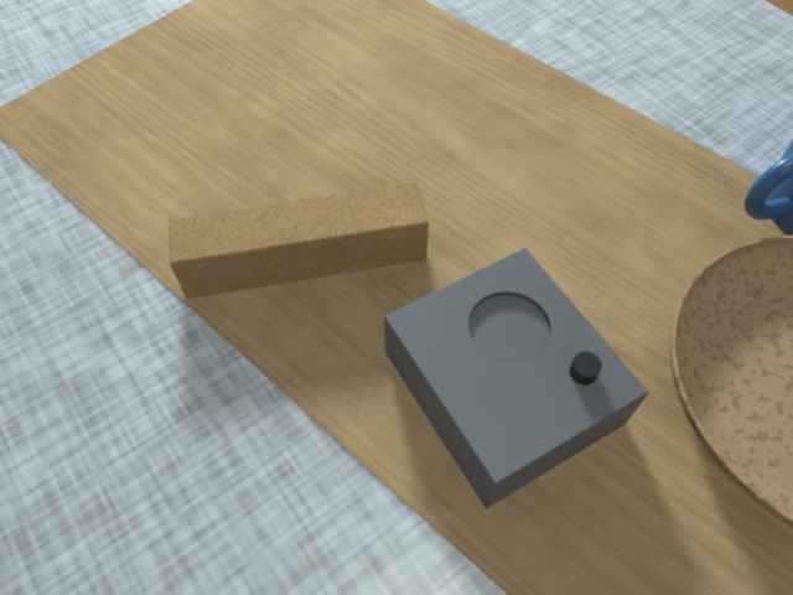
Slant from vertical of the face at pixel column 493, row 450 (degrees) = 90
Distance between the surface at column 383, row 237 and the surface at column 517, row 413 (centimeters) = 12
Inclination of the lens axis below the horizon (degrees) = 57
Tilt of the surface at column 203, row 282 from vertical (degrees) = 0
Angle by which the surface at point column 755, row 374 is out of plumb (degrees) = 90
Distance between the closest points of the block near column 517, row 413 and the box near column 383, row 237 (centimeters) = 4
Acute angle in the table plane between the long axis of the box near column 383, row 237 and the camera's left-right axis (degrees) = 11
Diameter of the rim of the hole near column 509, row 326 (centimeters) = 4
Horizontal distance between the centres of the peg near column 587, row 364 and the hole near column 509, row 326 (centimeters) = 4
